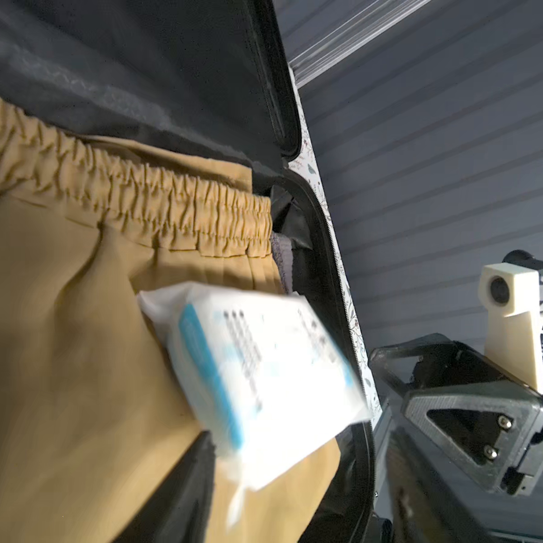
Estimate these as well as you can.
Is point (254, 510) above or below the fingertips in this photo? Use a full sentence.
In the photo, point (254, 510) is below the fingertips.

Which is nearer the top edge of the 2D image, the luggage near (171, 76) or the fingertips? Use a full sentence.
The luggage near (171, 76) is closer to the top edge than the fingertips.

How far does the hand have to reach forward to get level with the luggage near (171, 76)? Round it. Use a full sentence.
The forward distance from the fingertips along the gripper's axis to the luggage near (171, 76) is 20 cm.

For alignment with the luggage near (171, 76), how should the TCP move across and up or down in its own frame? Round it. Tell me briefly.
It's 9 cm to the left and 11 cm up.

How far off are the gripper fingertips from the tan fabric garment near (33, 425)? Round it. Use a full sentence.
The tan fabric garment near (33, 425) lies roughly 9 cm from the fingertips.

